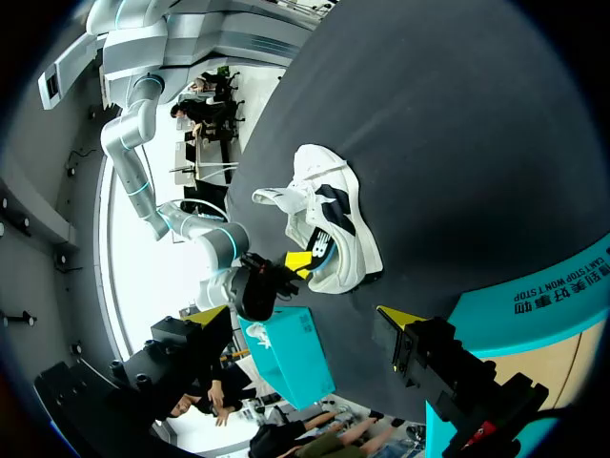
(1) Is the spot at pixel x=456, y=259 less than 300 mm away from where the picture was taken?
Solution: Yes.
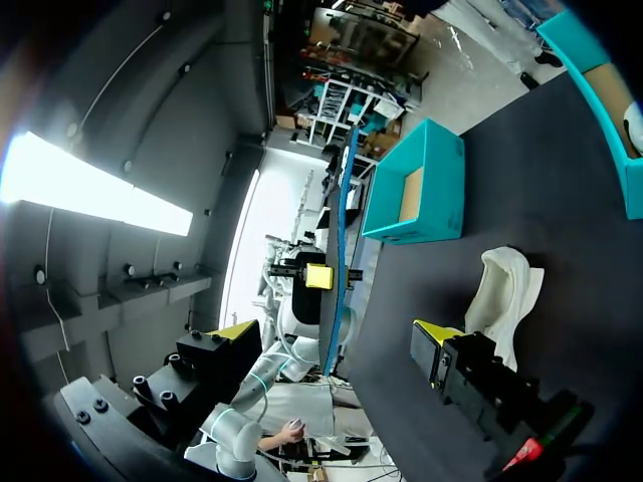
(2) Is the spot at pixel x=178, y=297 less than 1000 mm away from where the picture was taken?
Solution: No.
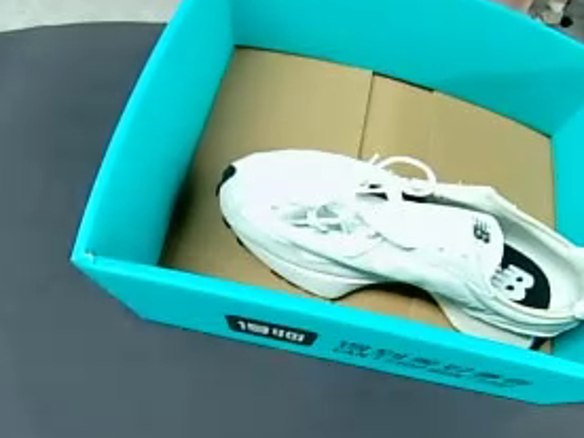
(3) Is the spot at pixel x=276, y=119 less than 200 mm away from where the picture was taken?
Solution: No.
